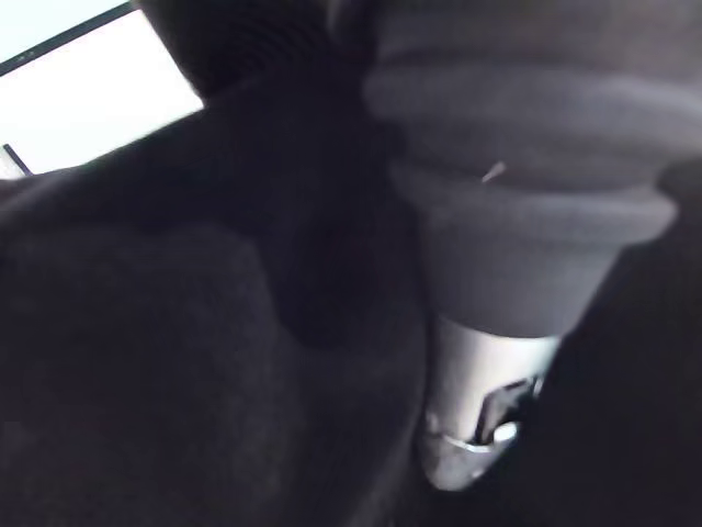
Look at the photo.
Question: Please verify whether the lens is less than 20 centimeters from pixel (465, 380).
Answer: yes

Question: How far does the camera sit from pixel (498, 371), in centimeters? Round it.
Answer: about 7 centimeters

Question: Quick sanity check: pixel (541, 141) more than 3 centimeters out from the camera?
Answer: yes

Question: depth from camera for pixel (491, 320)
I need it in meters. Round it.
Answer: about 0.06 meters

